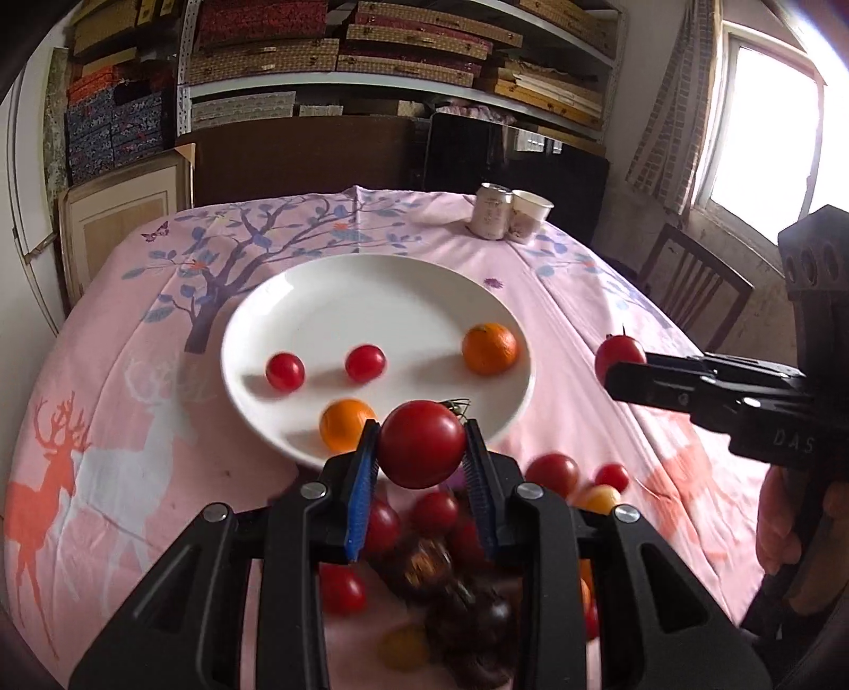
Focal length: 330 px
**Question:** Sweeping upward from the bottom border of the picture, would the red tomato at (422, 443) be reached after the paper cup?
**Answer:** No

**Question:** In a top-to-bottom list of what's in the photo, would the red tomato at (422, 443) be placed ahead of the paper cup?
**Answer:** No

